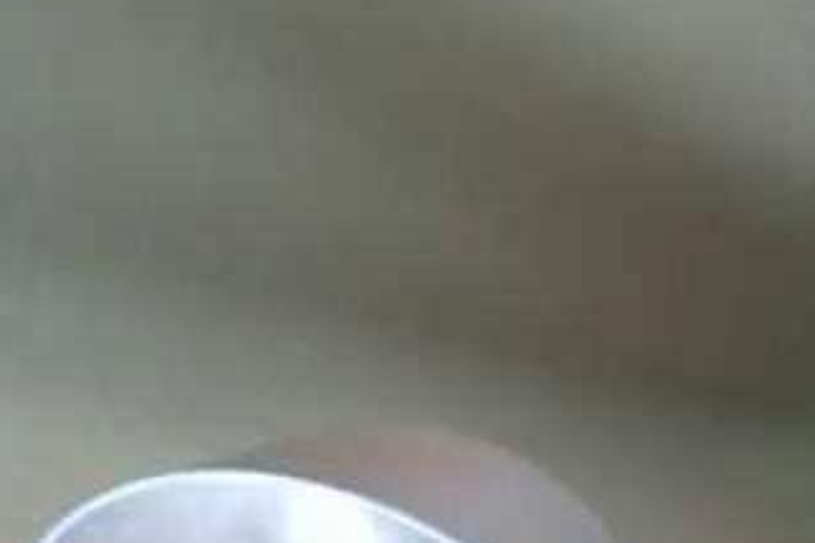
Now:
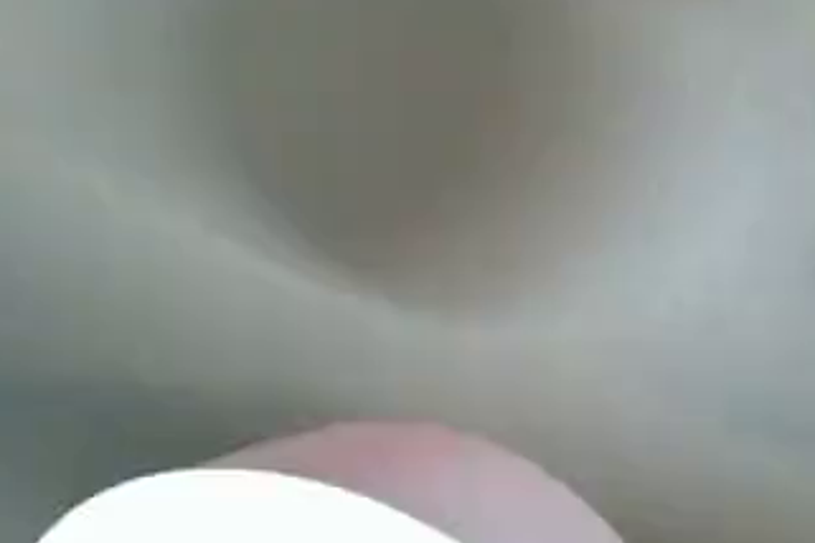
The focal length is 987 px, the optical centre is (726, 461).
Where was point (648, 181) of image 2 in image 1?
out of view
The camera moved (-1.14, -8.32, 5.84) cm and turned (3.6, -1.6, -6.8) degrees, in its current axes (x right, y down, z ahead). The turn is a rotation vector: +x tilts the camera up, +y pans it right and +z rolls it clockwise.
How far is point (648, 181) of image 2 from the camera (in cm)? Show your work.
Same point in image 1: out of view, so can't triangulate
Depth by eye ~ 24.2 cm
